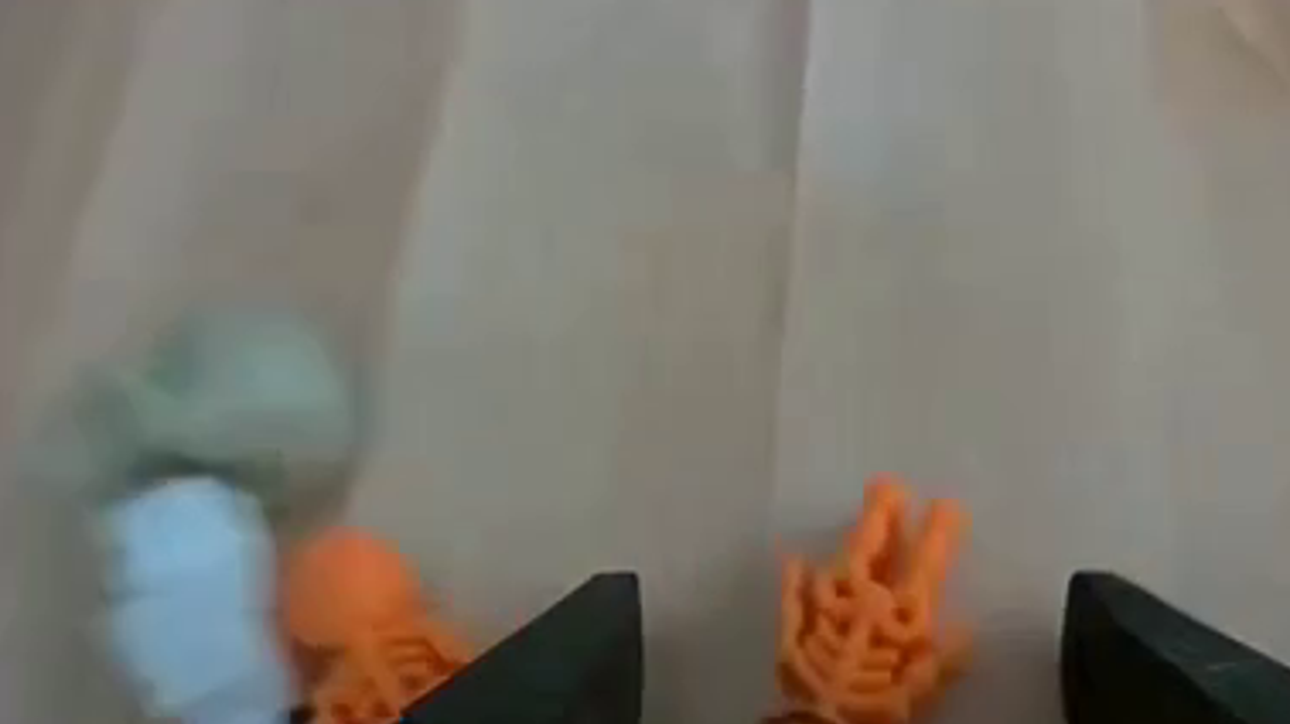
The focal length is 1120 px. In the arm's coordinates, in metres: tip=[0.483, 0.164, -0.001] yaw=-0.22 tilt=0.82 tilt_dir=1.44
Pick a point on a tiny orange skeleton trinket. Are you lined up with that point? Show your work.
Tiny orange skeleton trinket: pixel (868, 667)
Spot straight below the gripper: (879, 644)
Error right in the picture ≈ -0.001 m
Error up in the picture ≈ -0.003 m
Picture right, in the arm's axes = (cos(yaw), sin(yaw)) = (cos(-0.22), sin(-0.22)) = (0.976, -0.218)
Picture up, in the arm's axes = (-sin(yaw), cos(yaw)) = (0.218, 0.976)
Move = error right · picture right + error up · picture up = -0.001 · (0.976, -0.218) + (-0.003) · (0.218, 0.976) = (-0.002, -0.003) m
Goal = tip + move = (0.483, 0.164) + (-0.002, -0.003) = (0.481, 0.161) m
Length of the move = √((-0.002)² + (-0.003)²) = 0.004 m
Lined up (within 0.02 m)? 0.004 < 0.02, so yes
